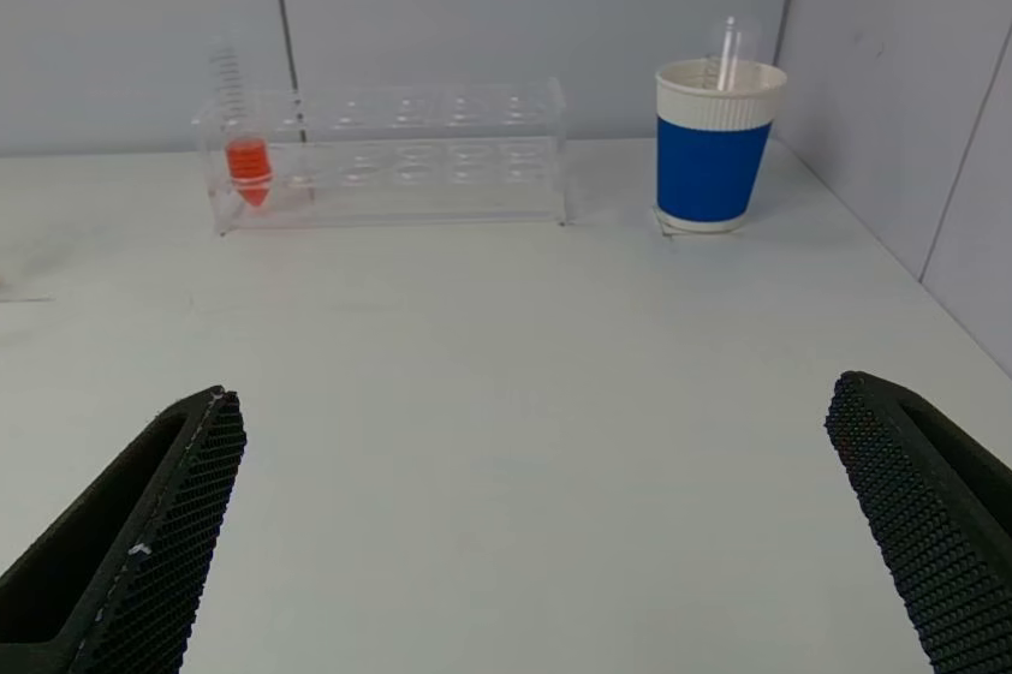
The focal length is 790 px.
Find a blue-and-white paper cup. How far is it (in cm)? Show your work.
Pixel: (713, 121)
Edge pixels: (721, 90), (721, 231)
Size in the image = 231 - 90 = 141 px
Real size ≈ 8.7 cm
Depth = focal length · real size / size in the image = 790 · 8.7 / 141 = 48.7 cm
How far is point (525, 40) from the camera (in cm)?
62.8
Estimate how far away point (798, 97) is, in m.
0.607
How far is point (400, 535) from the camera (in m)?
0.300
